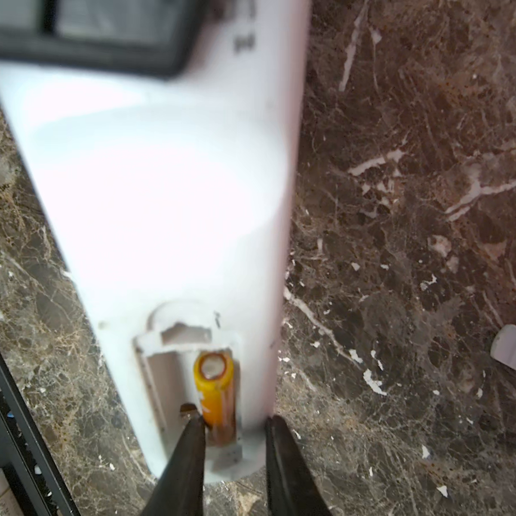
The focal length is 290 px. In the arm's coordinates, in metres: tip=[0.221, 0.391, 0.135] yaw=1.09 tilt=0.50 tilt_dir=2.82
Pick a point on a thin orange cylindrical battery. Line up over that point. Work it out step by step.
Thin orange cylindrical battery: pixel (212, 364)
Where the gripper would land: (230, 433)
Offset right in the image ~ -0.003 m
Offset up in the image ~ 0.027 m
Image right, in the arm's axes = (cos(yaw), sin(yaw)) = (cos(1.09), sin(1.09)) = (0.462, 0.887)
Image up, in the arm's axes = (-sin(yaw), cos(yaw)) = (-0.887, 0.462)
Move = offset right * image right + offset up * image up = -0.003 * (0.462, 0.887) + 0.027 * (-0.887, 0.462) = (-0.025, 0.010) m
New position = tip + move = (0.221, 0.391) + (-0.025, 0.010) = (0.196, 0.401) m
Distance to move = sqrt((-0.025)**2 + 0.010**2) = 0.027 m
Lined up already (within 0.02 m)? 0.027 >= 0.02, so no
